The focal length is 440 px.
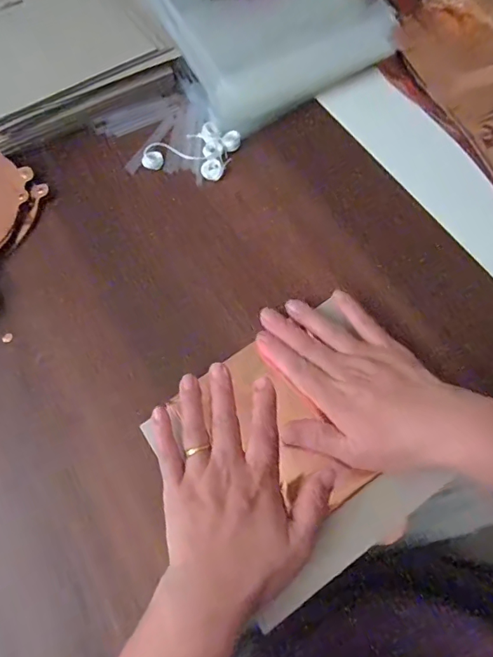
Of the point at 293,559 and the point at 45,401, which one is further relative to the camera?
the point at 45,401

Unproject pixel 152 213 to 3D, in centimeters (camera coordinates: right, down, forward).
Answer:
(-8.9, -10.9, 41.8)

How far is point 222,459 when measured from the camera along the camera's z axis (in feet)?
1.009

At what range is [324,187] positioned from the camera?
16.75 inches

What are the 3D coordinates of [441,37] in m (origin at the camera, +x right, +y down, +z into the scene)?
(0.231, -0.344, 0.522)

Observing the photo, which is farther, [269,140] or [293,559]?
[269,140]

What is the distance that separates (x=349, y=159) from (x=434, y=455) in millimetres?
290

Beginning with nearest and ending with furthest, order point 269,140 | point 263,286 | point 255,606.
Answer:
point 255,606
point 263,286
point 269,140

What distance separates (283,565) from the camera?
275 mm

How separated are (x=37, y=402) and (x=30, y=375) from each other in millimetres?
24

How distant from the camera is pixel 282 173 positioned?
1.423 feet

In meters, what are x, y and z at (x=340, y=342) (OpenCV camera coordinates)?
(0.072, 0.011, 0.341)

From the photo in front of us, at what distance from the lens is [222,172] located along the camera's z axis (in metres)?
0.428

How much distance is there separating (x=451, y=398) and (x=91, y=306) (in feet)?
0.964

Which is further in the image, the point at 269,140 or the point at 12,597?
the point at 269,140

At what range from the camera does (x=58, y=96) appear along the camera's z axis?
1.463 feet

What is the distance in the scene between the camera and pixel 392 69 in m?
0.472

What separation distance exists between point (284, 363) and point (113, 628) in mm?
214

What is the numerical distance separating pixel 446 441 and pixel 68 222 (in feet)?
1.197

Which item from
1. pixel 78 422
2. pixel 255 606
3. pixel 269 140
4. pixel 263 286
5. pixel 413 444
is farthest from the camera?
pixel 269 140

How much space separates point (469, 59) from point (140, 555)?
0.617m

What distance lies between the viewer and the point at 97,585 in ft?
0.996

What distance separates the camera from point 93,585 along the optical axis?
30.4 cm
